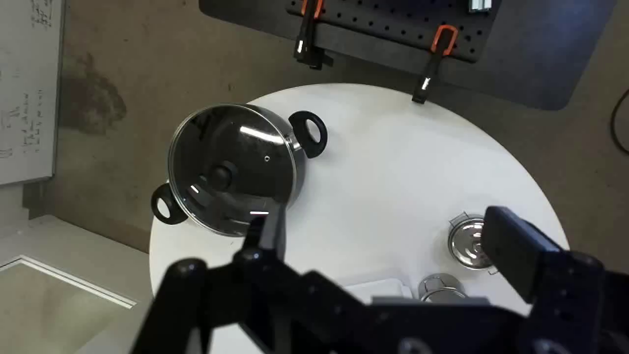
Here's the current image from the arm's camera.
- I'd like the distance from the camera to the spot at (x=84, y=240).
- 1994 millimeters or so.
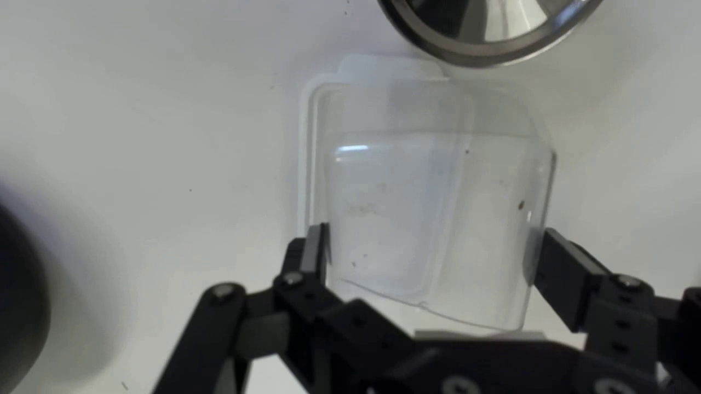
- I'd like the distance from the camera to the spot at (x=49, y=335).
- 364 millimeters or so.
